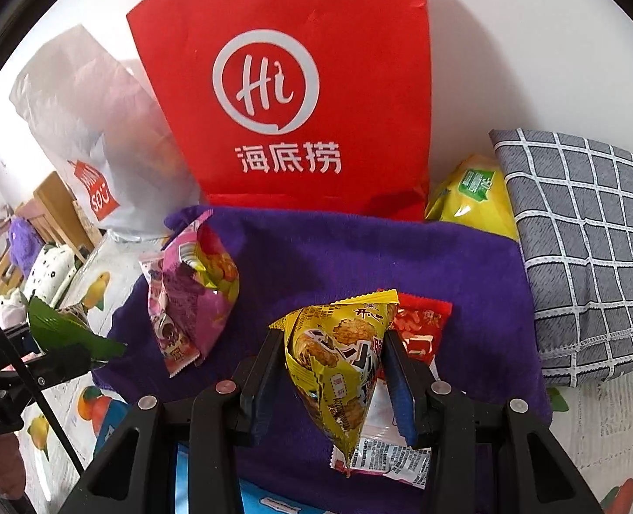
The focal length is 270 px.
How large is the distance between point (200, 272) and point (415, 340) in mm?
151

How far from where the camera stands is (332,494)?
0.10 m

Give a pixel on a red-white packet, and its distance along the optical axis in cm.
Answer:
[420, 329], 15.9 cm

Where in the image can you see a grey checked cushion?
(590, 233)

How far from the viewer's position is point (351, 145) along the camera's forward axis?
178mm

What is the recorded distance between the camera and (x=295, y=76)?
0.15 metres

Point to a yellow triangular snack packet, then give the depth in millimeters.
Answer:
[342,355], 90 millimeters

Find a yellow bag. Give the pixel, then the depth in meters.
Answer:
(473, 198), 0.197 meters

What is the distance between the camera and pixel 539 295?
5.41 inches

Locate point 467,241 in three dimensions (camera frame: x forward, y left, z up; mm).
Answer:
(189, -119, 14)

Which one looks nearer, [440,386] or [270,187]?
[440,386]

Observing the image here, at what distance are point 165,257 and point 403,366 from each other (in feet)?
0.63

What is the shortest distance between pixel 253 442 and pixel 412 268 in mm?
181

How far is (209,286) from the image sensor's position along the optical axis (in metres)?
0.18

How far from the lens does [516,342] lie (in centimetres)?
13.0

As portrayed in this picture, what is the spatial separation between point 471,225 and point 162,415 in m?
0.23

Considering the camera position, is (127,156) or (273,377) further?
(127,156)

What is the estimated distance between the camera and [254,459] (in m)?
0.13

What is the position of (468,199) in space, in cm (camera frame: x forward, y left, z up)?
(19.9, -12.8, 5.1)

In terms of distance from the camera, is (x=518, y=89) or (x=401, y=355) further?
(x=518, y=89)

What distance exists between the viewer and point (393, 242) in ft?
0.70

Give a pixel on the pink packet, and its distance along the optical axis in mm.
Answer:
(189, 294), 188 mm
